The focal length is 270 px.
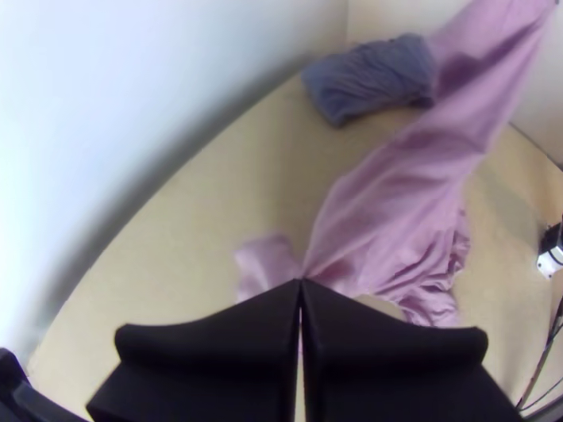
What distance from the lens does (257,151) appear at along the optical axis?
19.34 inches

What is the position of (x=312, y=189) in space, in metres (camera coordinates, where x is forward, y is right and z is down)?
(0.446, 0.050, -0.034)

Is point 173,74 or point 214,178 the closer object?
point 214,178

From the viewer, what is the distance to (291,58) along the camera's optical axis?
0.805 meters

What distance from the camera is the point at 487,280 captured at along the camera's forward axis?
34.3 centimetres

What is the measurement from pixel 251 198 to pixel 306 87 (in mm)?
266

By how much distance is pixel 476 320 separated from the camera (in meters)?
0.321

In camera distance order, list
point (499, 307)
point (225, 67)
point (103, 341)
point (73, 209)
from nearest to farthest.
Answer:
point (499, 307) < point (103, 341) < point (73, 209) < point (225, 67)

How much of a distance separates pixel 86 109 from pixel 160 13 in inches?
9.55

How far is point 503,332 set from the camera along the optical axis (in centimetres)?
30.0

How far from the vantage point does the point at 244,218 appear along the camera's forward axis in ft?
1.431

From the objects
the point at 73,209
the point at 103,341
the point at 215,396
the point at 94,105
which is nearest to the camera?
the point at 215,396

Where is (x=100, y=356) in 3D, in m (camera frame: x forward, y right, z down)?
(0.354, -0.325, 0.252)

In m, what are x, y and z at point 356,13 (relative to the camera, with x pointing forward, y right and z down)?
(0.841, 0.281, -0.783)

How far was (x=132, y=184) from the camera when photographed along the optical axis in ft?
2.059

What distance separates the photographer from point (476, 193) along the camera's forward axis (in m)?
0.409

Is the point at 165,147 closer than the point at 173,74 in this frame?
No

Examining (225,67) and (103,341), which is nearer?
(103,341)

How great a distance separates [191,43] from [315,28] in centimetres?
48.1

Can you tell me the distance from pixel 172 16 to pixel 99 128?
0.921 ft

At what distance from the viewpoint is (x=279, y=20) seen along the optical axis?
0.650 m

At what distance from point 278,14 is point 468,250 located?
0.748 meters

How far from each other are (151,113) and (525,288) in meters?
0.846
